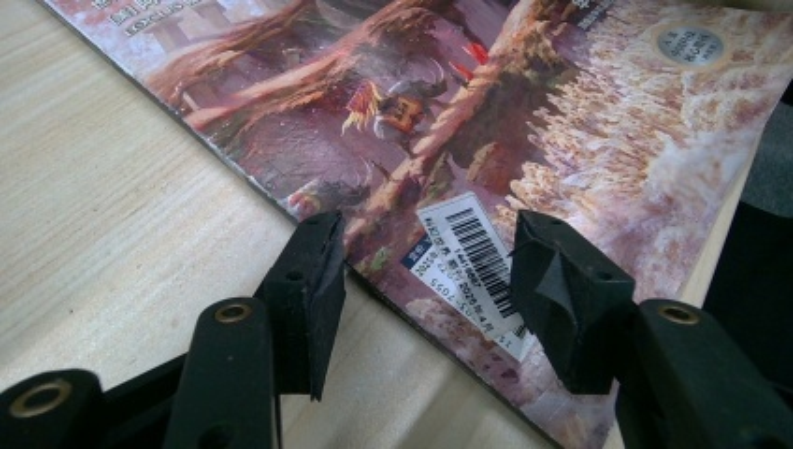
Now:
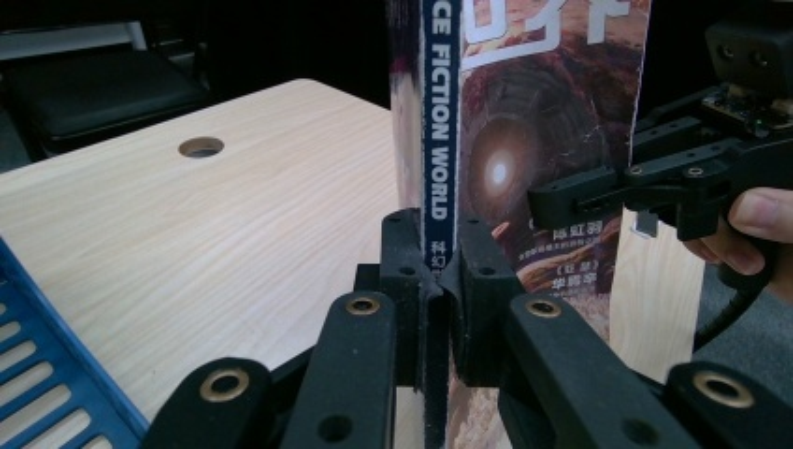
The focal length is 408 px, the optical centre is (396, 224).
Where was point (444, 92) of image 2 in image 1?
moved
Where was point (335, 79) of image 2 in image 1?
out of view
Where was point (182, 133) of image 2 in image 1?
out of view
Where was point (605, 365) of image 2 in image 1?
on the gripper
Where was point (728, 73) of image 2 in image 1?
moved
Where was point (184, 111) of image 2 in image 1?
out of view
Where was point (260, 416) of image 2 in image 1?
on the gripper
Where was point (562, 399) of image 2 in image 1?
on the gripper
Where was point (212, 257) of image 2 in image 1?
out of view
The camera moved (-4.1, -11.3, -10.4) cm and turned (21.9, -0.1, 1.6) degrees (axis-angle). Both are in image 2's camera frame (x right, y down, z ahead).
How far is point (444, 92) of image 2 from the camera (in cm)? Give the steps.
Match in image 1: it moved, so can't triangulate
Depth by eye ≈ 7.3 cm
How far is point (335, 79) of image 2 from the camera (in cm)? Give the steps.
Match in image 1: out of view, so can't triangulate
Depth by eye ≈ 164.3 cm
